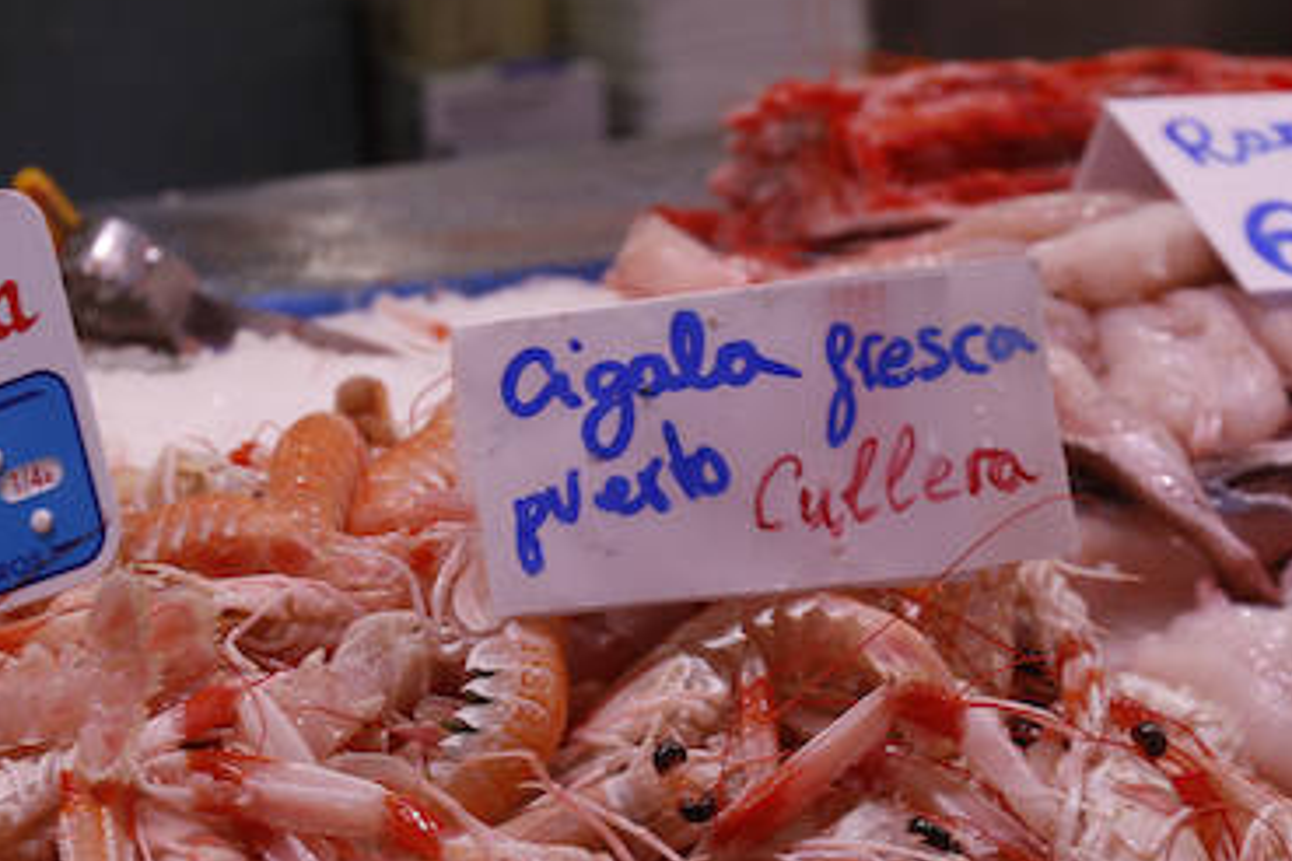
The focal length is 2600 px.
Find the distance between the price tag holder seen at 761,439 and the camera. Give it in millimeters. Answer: Roughly 550mm from the viewpoint.
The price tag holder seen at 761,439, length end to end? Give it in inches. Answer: It comes to about 5in.
